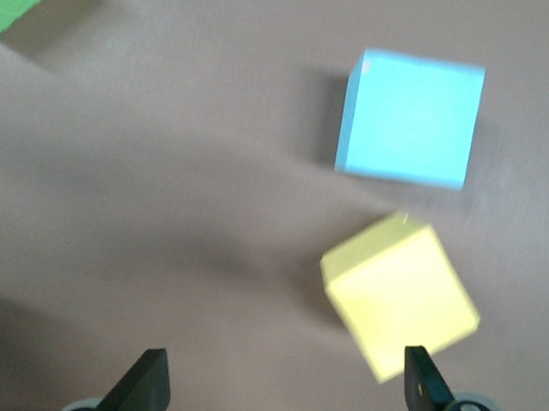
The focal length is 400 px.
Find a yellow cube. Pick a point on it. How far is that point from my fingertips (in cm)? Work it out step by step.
Where the fingertips would meet: pixel (287, 352), depth ≈ 16.4 cm
Yellow cube: pixel (400, 295), depth ≈ 20.2 cm
Forward = object depth − fingertip depth = 20.2 − 16.4 = 3.8 cm
Right of the fingertips ≈ 5.4 cm
Down from the fingertips ≈ -1.5 cm
Straight-line distance = √(forward² + right² + down²) = √(3.8² + 5.4² + (-1.5)²) = 6.8 cm
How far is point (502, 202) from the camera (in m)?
0.260
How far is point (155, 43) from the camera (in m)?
0.242
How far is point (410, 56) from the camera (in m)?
0.248
